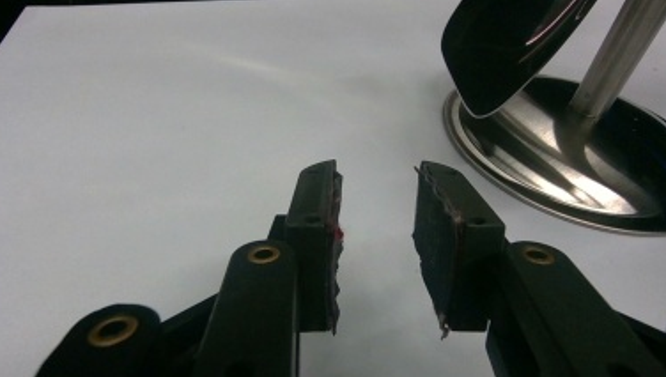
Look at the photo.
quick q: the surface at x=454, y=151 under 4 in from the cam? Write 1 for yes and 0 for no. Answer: 0
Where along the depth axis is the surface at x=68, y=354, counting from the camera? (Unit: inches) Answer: Estimated at 2.1 in.
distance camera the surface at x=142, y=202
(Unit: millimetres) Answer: It's roughly 169 mm from the lens.
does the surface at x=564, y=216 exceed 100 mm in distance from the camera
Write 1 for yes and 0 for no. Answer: 1
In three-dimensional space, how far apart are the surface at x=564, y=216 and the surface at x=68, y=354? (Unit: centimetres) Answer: It comes to 18.3 cm.
